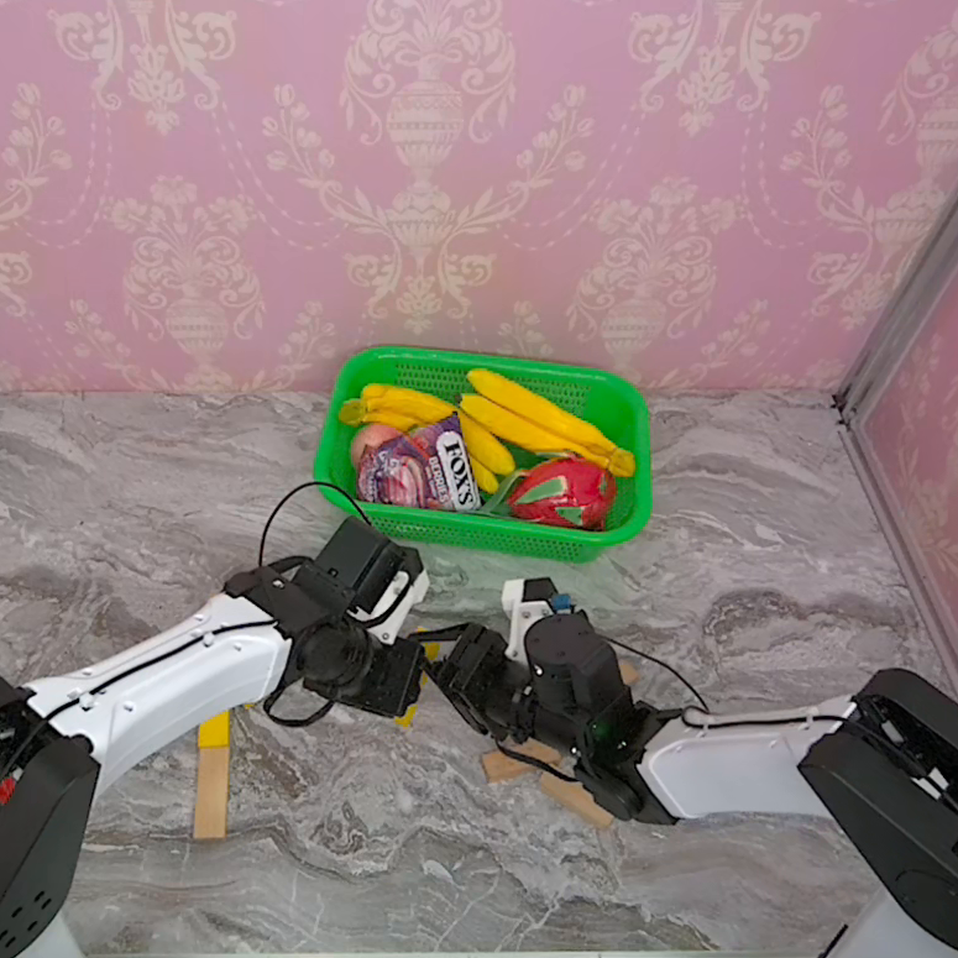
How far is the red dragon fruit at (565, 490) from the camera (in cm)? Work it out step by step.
Opposite edges: (514, 479), (616, 501)
Physical span ≈ 11.5 cm
Apparent span = √((616 - 514)² + (501 - 479)²) = 104 px
Focal length ≈ 920 px
Depth = focal length · physical span / apparent span = 920 · 11.5 / 104 = 101.7 cm
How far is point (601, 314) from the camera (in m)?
1.15
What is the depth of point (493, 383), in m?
1.08
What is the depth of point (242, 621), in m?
0.61
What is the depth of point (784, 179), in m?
1.01
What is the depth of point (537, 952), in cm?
80.8
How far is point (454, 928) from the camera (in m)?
0.82
